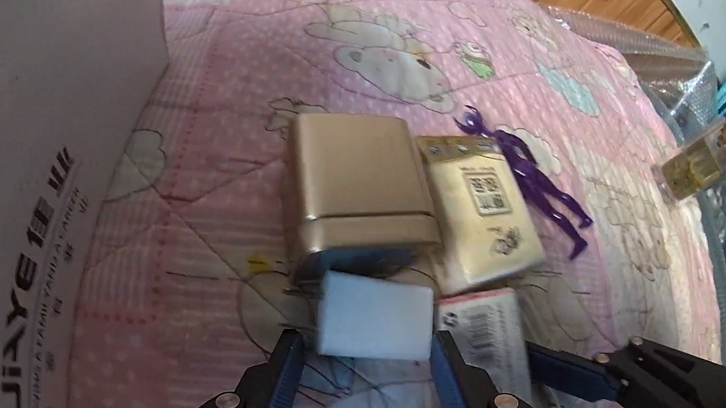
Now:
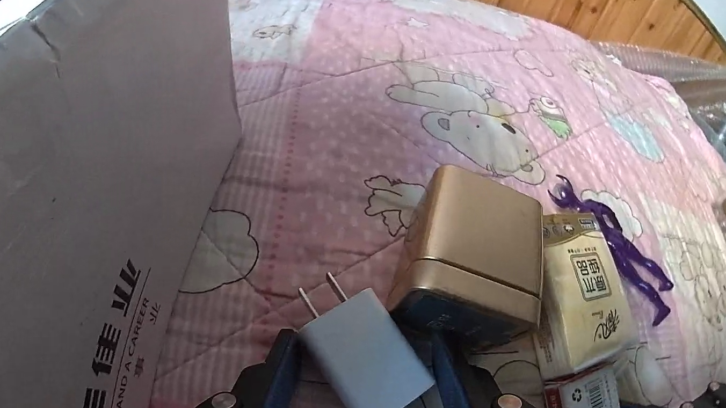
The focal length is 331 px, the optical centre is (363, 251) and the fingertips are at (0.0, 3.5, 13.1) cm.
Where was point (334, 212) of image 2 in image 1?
[236, 127]
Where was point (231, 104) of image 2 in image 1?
[161, 41]
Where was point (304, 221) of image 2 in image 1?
[209, 136]
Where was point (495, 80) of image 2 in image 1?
[420, 23]
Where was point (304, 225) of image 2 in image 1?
[208, 139]
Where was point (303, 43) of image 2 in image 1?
out of view
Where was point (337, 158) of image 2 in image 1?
[246, 83]
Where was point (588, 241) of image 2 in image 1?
[484, 161]
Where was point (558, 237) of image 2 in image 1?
[449, 155]
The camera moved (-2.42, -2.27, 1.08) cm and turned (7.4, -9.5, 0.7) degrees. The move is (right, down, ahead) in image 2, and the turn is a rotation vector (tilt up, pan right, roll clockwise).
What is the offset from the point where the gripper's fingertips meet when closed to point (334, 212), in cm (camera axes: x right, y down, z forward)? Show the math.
Same point in image 1: (236, 127)
Lens distortion: too large to triangulate
Depth ≈ 15.4 cm
Right of the camera = (x - centre x) × depth / focal length = (334 - 363) × 15.4 / 331 = -1.3 cm
Down from the camera = (y - centre y) × depth / focal length = (212 - 251) × 15.4 / 331 = -1.8 cm
From the fingertips = (right, down, depth) - fingertips = (-1.3, -1.8, 15.4) - (0.0, 3.5, 13.1) = (-1.3, -5.3, 2.3) cm
Between the fingers? no
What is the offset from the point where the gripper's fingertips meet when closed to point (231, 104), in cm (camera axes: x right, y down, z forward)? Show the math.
Same point in image 1: (161, 41)
Lens distortion: too large to triangulate
Depth ≈ 13.9 cm
Right of the camera ≈ -6.3 cm
Down from the camera ≈ -7.1 cm
From the fingertips = (right, down, depth) - fingertips = (-6.3, -7.1, 13.9) - (0.0, 3.5, 13.1) = (-6.3, -10.6, 0.8) cm
Between the fingers? no
